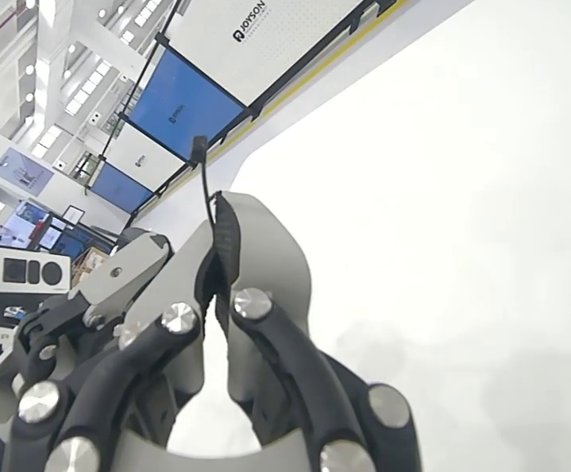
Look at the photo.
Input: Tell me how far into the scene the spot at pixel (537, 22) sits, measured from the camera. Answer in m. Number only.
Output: 0.318
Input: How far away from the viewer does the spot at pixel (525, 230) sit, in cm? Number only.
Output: 23.9
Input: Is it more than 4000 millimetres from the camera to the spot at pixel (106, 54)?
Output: yes
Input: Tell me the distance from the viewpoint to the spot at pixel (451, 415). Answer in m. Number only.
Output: 0.213
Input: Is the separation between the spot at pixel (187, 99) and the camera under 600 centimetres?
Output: yes
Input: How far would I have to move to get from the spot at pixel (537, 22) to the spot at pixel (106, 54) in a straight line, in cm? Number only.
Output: 740.5
